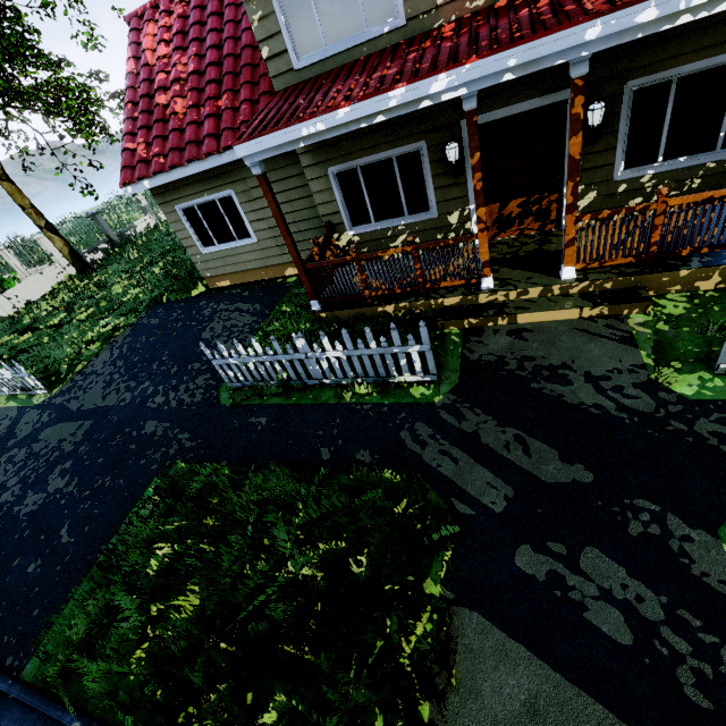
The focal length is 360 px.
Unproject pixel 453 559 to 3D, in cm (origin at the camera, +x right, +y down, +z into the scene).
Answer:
(89, 195, 359)

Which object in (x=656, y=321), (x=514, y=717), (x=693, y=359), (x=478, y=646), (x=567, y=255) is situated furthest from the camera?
(x=567, y=255)

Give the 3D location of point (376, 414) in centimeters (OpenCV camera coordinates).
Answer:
(19, 76, 535)

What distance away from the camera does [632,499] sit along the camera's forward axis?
3.50m

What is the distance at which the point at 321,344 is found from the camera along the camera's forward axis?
7.12 metres

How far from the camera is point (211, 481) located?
17.1ft

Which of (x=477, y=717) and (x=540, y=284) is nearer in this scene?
(x=477, y=717)

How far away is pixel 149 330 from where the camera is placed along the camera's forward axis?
1023cm

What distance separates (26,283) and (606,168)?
73.1ft

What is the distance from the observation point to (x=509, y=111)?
596 centimetres

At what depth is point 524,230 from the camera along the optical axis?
719 centimetres

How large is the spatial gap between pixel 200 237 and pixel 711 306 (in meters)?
11.2

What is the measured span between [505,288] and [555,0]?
352cm

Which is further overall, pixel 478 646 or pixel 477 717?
pixel 478 646

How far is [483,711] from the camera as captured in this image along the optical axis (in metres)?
2.77

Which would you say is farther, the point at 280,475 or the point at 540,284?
the point at 540,284

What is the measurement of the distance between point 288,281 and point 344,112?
5395 mm

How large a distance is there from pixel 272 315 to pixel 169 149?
460cm

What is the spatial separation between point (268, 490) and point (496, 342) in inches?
158

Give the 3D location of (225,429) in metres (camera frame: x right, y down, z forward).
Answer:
(-2.32, 1.12, 6.11)

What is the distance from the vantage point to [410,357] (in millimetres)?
6051

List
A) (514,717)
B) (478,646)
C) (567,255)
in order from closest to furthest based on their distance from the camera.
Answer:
(514,717), (478,646), (567,255)

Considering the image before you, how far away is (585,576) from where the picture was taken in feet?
10.4
